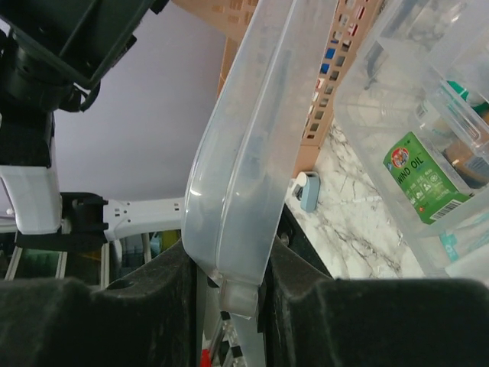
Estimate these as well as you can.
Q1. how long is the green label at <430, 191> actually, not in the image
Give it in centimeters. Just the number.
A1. 5.9

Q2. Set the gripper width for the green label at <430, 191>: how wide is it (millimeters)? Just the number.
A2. 29

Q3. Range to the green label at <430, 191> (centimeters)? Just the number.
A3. 19.4

